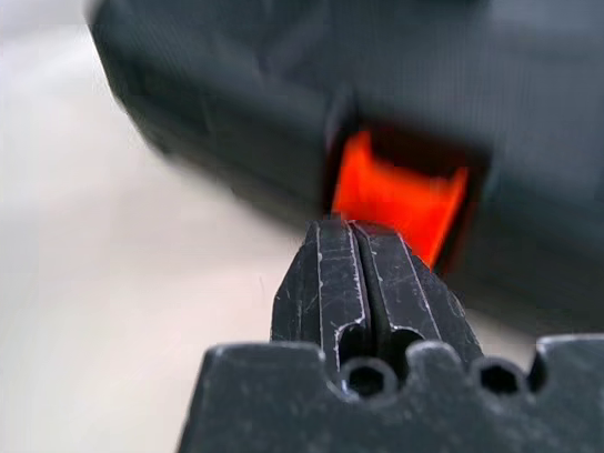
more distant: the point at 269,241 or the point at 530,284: The point at 269,241.
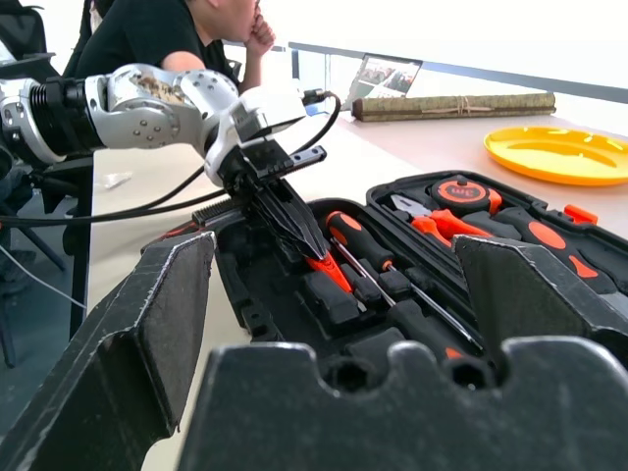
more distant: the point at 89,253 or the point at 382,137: The point at 382,137.
